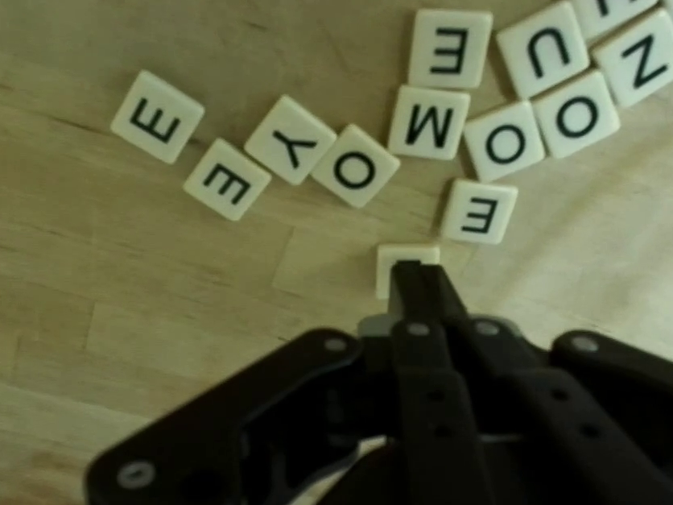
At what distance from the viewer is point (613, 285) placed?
0.630 feet

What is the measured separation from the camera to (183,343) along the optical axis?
19.5cm

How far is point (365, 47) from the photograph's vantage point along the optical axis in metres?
0.148

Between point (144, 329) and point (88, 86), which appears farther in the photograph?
point (144, 329)

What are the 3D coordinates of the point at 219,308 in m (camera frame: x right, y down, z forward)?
(-0.038, 0.018, 0.188)

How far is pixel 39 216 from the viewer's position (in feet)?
0.550

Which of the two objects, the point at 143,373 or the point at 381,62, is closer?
the point at 381,62

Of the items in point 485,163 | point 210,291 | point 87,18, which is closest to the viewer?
point 87,18

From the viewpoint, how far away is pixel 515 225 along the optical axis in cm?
17.9

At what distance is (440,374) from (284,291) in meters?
0.089

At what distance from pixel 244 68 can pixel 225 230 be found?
4.8 centimetres

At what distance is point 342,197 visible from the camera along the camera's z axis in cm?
16.6

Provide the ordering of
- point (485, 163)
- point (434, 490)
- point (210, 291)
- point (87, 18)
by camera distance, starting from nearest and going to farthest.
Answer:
point (434, 490)
point (87, 18)
point (485, 163)
point (210, 291)

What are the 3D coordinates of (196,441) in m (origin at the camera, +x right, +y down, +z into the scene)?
(-0.022, 0.030, 0.092)

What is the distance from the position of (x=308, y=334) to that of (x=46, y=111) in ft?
0.308

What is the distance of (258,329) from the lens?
0.635 ft

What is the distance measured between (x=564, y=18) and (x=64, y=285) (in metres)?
0.159

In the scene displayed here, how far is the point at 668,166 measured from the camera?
0.563ft

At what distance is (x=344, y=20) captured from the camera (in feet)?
0.475

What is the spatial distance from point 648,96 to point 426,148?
6.0cm

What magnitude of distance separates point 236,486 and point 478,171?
0.110 m

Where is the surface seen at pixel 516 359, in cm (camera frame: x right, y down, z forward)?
(3.5, 2.1, 11.8)

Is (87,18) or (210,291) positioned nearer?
(87,18)
